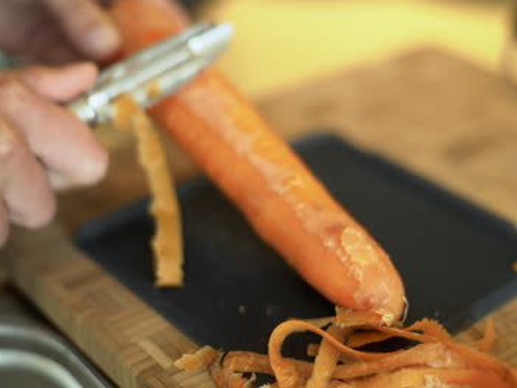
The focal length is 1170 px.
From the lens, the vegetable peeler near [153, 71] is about 526 millimeters away.
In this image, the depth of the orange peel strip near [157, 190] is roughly 542 millimeters.
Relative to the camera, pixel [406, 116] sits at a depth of 675 millimeters.
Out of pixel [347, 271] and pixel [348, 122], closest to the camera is pixel [347, 271].
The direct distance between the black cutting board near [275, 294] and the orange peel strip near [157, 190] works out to 76 millimeters.
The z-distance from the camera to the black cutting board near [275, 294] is 518 millimeters.
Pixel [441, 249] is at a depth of 541 millimeters.
